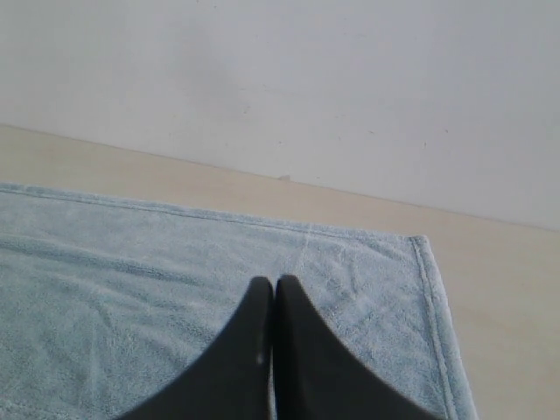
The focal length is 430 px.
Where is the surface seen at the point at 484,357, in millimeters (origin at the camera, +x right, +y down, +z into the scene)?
(184, 149, 390)

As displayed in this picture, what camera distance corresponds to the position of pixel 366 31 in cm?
58.7

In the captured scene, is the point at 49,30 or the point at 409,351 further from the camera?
the point at 49,30

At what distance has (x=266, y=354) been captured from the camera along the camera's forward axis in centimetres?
8.0

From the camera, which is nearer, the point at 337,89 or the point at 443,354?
the point at 443,354

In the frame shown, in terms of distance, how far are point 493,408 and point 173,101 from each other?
0.611 m

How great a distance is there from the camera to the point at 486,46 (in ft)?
1.811

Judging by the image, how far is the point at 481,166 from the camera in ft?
2.052

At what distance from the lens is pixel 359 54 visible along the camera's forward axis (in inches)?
23.76

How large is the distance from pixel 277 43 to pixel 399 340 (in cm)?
43.6

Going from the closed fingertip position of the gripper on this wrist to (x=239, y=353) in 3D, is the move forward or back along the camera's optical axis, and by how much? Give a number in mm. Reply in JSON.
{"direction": "back", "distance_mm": 42}

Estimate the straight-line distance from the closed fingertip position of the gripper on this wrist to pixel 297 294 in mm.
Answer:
18

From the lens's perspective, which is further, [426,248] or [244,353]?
[426,248]

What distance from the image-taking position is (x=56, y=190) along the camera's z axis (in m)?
0.633

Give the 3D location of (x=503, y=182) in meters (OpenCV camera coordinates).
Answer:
(0.324, -0.012, 0.626)

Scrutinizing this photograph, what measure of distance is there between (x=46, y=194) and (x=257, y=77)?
1.157 ft

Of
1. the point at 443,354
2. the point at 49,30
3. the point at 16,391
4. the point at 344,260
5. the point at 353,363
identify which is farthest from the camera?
the point at 49,30

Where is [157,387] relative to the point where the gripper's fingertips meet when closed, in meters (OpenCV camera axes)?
(-0.095, 0.123, 0.224)

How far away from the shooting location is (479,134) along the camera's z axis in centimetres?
60.7

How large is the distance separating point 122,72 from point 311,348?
746mm

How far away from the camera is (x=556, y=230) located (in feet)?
2.051

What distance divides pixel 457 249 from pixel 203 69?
1.507ft

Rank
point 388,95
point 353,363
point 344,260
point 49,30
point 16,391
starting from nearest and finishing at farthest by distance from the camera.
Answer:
1. point 353,363
2. point 16,391
3. point 344,260
4. point 388,95
5. point 49,30

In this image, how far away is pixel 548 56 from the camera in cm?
53.6

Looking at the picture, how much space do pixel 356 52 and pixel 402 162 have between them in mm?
179

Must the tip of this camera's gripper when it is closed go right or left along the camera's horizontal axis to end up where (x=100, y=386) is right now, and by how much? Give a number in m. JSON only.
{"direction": "left", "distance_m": 0.139}

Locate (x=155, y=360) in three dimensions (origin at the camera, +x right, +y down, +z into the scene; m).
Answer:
(-0.104, 0.143, 0.368)
